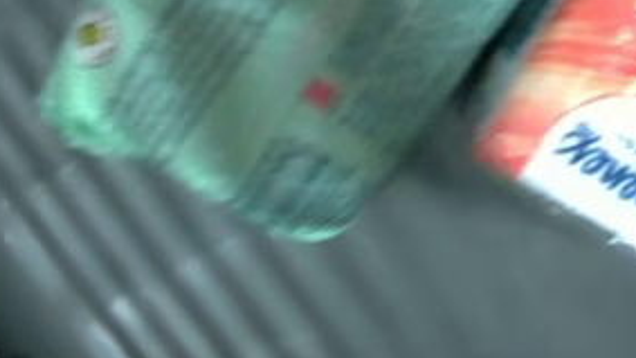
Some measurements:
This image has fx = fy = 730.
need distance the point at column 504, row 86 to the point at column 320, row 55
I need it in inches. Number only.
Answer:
1.4
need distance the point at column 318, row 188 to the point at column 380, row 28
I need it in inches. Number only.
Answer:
1.3
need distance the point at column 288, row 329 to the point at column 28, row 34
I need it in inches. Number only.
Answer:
3.9
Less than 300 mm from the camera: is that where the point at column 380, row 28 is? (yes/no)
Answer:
yes
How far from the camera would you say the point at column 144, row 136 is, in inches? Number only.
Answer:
5.9
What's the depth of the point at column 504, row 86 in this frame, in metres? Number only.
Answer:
0.136
